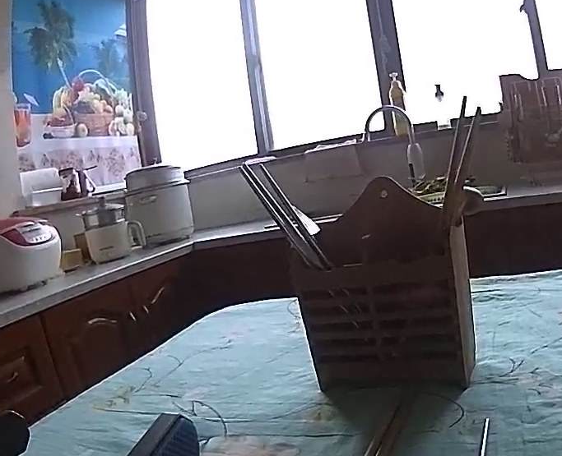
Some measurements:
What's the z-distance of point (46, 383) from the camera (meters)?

1.155 meters from the camera.

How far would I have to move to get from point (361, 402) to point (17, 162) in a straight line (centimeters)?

Around 183.0 centimeters.

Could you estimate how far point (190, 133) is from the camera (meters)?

About 2.643 meters from the camera.

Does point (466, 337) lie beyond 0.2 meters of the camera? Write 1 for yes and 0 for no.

1

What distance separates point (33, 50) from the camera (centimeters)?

Point (33, 50) sits about 198.8 centimeters away.

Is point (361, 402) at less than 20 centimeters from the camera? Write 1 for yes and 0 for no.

0

